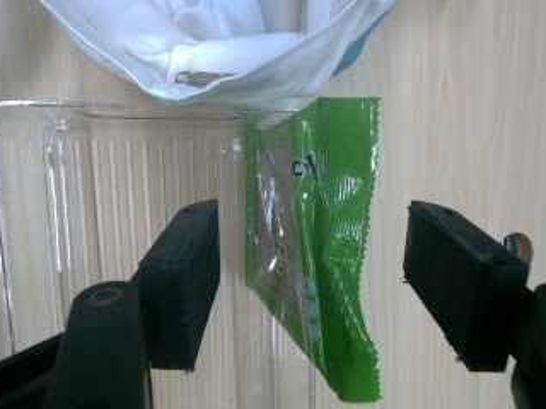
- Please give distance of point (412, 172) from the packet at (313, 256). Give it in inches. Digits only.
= 8.0
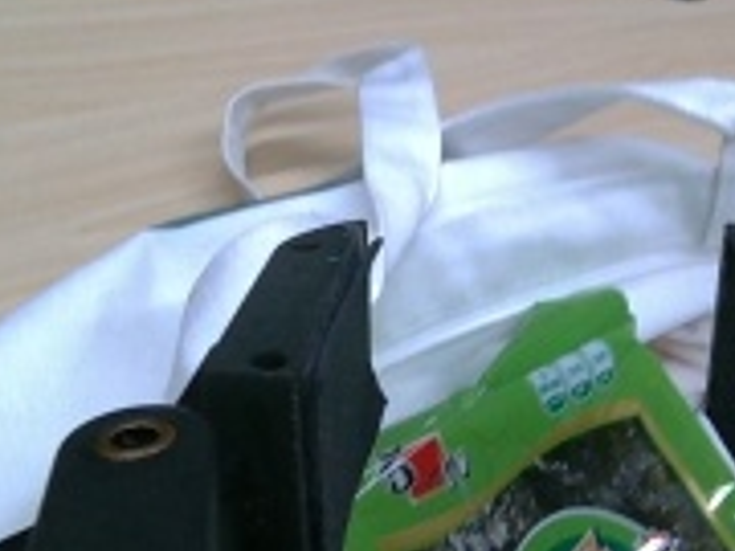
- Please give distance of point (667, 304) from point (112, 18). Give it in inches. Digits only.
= 10.9
